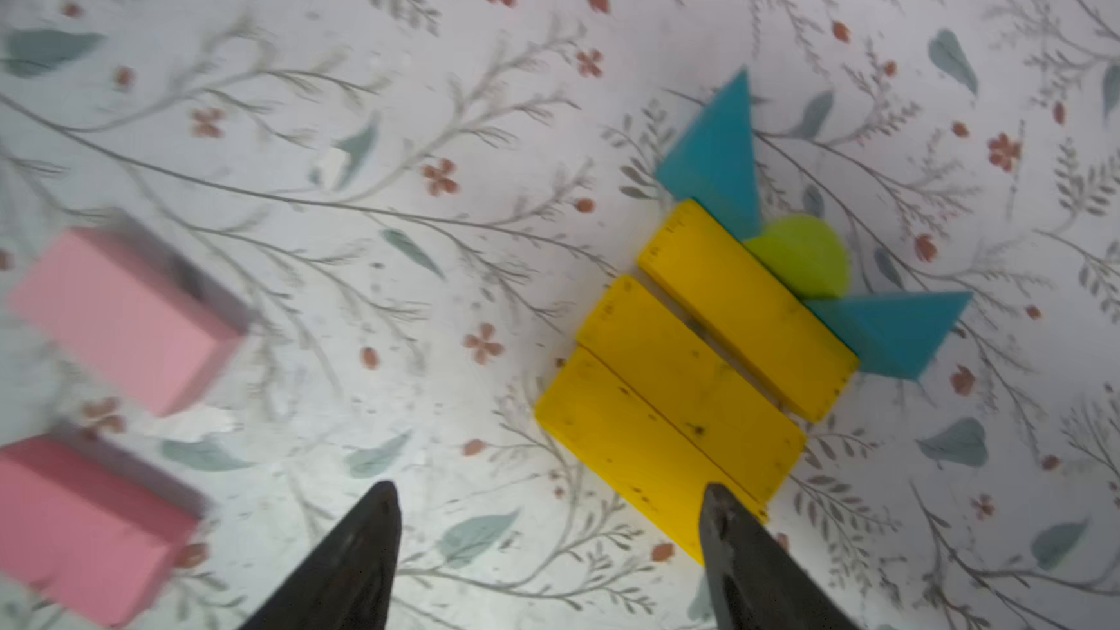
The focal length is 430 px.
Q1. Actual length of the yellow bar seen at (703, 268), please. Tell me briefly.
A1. 9.1 cm or so.

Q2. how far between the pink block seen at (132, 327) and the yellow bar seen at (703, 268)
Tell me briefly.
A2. I'd say 19.7 cm.

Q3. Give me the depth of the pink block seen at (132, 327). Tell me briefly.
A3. 14.1 cm.

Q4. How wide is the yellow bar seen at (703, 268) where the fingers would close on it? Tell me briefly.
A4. 3.1 cm, roughly.

